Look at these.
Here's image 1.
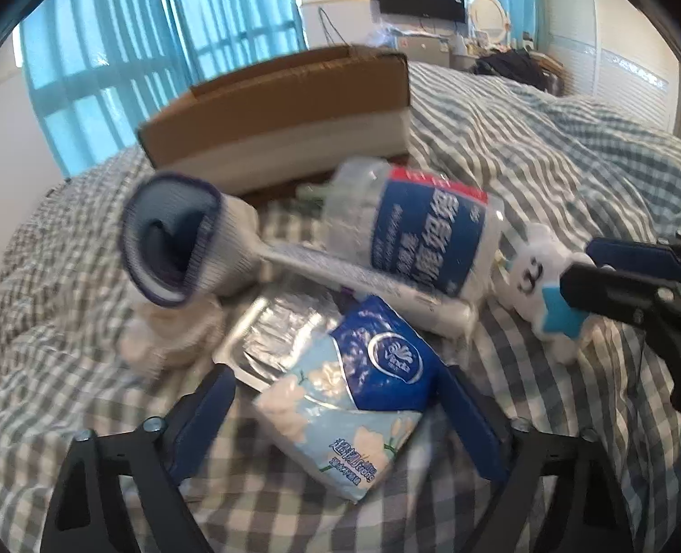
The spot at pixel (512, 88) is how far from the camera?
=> 45.0 cm
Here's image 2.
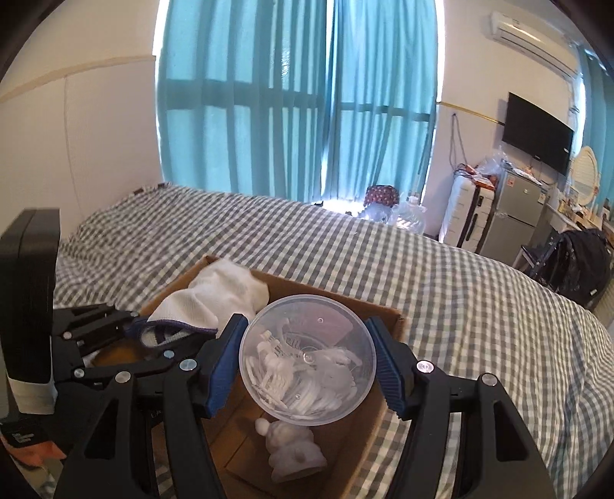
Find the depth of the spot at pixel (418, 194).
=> 189.4 cm
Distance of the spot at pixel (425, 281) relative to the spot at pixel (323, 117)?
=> 191.3 cm
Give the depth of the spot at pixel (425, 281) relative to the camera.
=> 34.0 cm
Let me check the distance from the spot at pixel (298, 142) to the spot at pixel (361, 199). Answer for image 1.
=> 10.3 cm
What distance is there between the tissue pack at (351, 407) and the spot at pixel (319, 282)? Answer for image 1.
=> 7.2 cm
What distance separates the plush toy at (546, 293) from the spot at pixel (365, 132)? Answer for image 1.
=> 17.7 cm
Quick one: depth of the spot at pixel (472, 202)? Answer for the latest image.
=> 126.4 cm
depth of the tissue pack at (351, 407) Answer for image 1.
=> 8.7 cm
